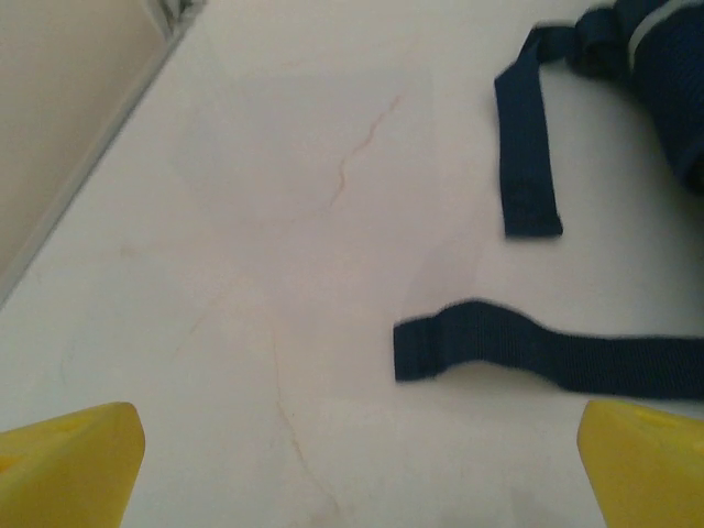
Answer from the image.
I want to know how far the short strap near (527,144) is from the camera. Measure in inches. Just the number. 8.7
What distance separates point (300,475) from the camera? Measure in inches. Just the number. 6.4
